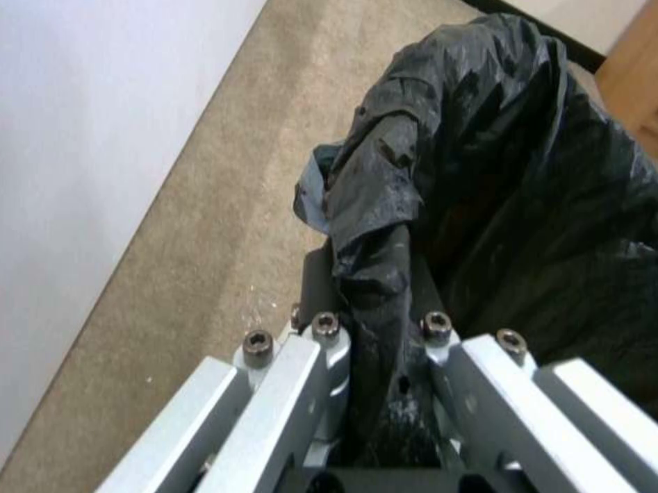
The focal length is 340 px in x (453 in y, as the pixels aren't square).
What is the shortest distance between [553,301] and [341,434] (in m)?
0.15

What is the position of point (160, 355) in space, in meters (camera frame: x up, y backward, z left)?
(-0.106, -0.440, 0.219)

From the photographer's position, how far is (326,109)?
74.7 cm

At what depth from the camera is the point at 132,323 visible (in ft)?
1.47

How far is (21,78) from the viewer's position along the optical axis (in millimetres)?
258

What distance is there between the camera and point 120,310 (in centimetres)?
45.0

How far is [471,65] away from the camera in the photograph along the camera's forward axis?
5.62 inches

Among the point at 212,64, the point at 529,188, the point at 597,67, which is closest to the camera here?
the point at 529,188

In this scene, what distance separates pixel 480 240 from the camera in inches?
7.52

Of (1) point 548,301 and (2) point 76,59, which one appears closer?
(1) point 548,301

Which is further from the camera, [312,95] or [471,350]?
[312,95]

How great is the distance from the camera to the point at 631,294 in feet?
0.56

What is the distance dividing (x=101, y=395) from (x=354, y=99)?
2.109 feet

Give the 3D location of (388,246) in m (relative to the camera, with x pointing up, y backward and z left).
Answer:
(0.000, -0.106, -0.018)

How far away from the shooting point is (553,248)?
18.7 centimetres

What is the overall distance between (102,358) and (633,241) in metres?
0.51

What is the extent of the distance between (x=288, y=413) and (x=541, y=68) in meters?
0.16

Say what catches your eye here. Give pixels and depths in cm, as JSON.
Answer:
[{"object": "black bag", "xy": [508, 169], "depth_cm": 17.7}]
